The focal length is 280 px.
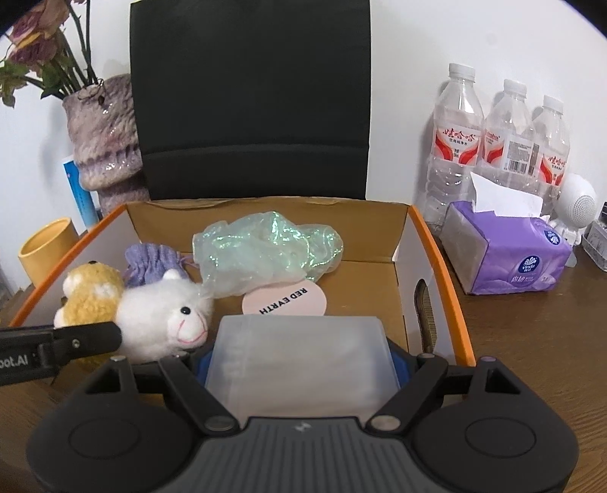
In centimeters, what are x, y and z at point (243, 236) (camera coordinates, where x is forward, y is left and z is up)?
(17.6, 3.8, 2.4)

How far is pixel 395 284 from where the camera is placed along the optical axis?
0.882ft

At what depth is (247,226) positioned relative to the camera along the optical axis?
180mm

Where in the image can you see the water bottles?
[500, 144]

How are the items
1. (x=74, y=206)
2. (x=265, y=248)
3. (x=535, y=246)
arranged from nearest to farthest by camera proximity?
(x=265, y=248) < (x=535, y=246) < (x=74, y=206)

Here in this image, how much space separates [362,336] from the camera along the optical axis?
11.8 cm

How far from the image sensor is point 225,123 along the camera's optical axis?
235mm

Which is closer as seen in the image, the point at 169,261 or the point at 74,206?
the point at 169,261

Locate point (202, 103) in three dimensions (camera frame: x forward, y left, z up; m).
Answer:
(0.225, 0.098, 0.165)

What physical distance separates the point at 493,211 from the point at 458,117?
114 millimetres

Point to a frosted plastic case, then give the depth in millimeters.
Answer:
[299, 357], 110 millimeters

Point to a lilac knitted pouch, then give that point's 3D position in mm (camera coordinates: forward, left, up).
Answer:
(151, 261), at (263, 158, 13)

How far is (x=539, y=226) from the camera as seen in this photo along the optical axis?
22.2 centimetres

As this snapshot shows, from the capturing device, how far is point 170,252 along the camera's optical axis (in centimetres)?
28.2

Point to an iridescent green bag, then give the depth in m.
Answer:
(265, 254), 0.183 m

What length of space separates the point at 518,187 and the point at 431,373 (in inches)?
12.98

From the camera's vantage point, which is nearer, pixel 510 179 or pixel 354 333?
pixel 354 333

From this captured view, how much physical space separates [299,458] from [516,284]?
0.298 metres

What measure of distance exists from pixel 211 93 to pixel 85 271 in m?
0.193

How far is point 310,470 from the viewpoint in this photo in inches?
1.67

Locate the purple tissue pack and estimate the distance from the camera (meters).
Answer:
[508, 265], 0.223 meters

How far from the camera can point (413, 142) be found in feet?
1.059
